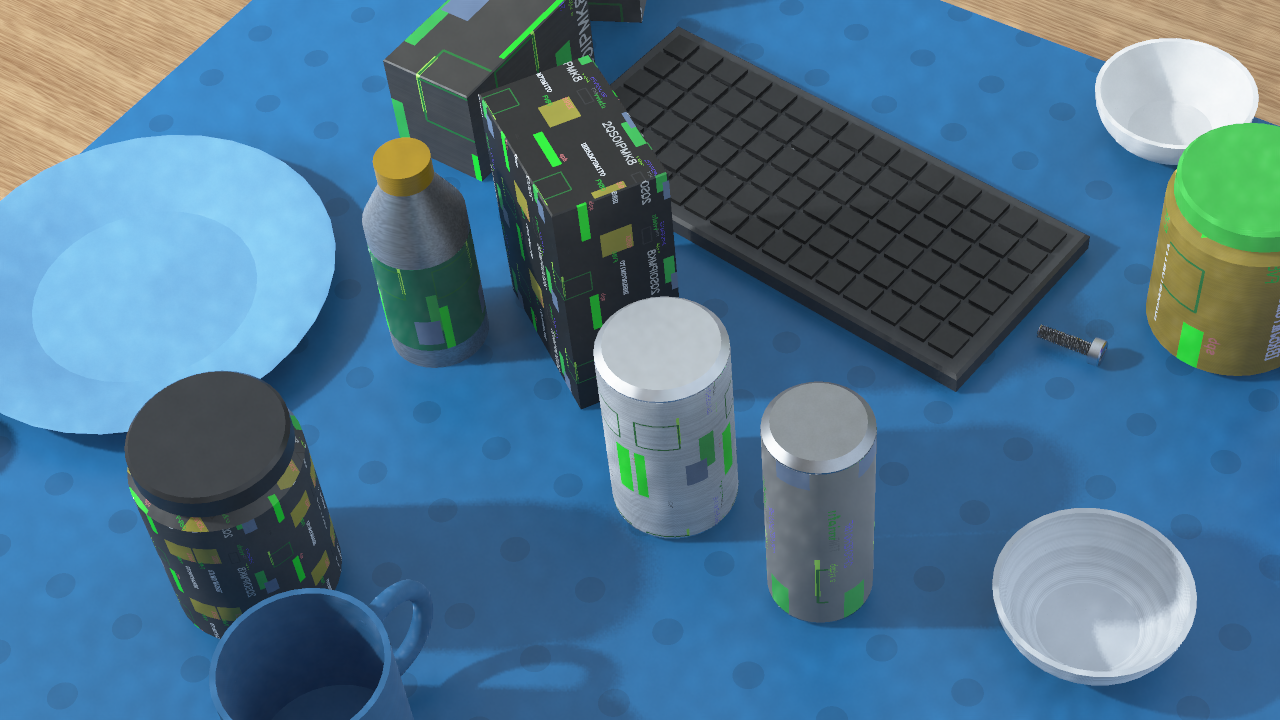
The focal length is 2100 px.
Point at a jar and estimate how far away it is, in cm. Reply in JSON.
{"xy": [229, 496], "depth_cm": 96.8}
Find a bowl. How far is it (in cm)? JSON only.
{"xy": [1094, 595], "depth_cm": 103.8}
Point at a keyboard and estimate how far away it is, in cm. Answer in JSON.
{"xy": [842, 210], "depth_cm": 120.2}
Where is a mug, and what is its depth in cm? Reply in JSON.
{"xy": [318, 657], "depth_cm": 101.6}
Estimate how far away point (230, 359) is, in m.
1.169
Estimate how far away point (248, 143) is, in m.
1.292
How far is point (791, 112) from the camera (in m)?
1.251
